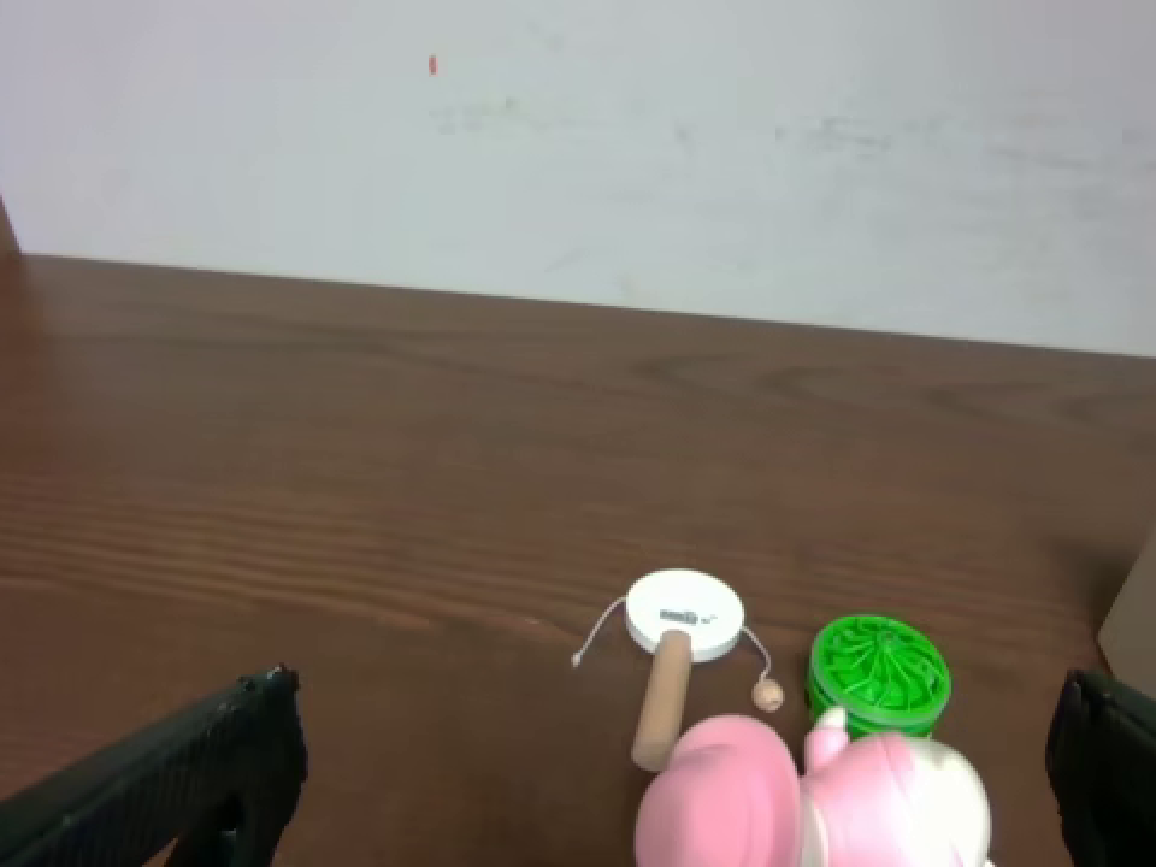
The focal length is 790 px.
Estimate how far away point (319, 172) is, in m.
0.58
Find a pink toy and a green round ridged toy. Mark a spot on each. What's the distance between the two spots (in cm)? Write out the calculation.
Pink toy: pixel (882, 807), depth ≈ 22.3 cm
Green round ridged toy: pixel (877, 663), depth ≈ 29.2 cm
Difference across the image ≈ 2.8 cm
Depth difference = 29.2 − 22.3 = 6.9 cm
Straight-line distance = √(difference across the image² + depth difference²) = √(2.8² + 6.9²) = 7.4 cm
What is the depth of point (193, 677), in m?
0.29
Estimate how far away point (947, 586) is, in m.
0.37
